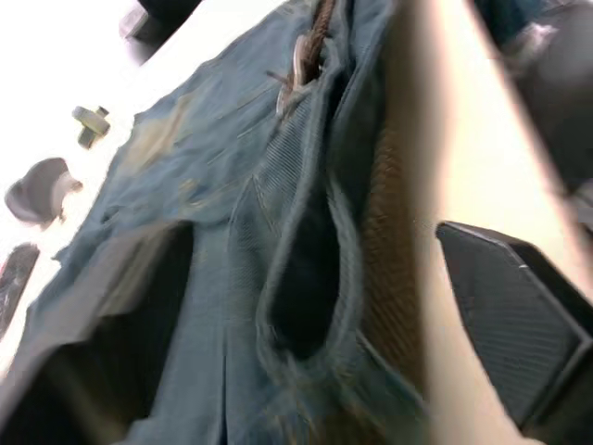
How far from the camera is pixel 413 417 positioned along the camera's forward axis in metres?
0.09

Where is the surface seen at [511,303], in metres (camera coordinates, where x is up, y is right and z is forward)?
(-0.015, 0.040, 0.067)

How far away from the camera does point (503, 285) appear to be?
0.227 ft

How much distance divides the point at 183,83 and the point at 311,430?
474 mm

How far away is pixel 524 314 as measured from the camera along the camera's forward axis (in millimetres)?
63

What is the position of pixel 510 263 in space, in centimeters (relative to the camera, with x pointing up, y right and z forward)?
(-0.8, 4.0, 6.7)

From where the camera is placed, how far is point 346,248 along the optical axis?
9.1cm

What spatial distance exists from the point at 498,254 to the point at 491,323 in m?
0.01

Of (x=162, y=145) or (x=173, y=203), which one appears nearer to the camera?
(x=173, y=203)

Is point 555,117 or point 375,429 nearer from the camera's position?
point 375,429

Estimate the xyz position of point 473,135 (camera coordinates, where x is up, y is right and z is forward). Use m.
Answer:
(0.034, 0.071, 0.145)

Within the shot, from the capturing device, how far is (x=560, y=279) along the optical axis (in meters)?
0.06

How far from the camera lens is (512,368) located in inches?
2.60

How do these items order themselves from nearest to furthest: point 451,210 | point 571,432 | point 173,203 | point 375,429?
point 571,432 < point 375,429 < point 451,210 < point 173,203

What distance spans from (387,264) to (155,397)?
0.231 ft

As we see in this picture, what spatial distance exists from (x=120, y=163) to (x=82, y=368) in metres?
0.48

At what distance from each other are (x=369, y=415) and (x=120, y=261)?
6.8 cm

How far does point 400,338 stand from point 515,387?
33 mm

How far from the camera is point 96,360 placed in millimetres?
53

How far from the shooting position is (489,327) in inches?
2.88

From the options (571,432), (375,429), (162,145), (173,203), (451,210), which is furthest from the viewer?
(162,145)

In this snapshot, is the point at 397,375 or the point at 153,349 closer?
the point at 153,349

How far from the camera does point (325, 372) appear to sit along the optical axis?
8.5 cm
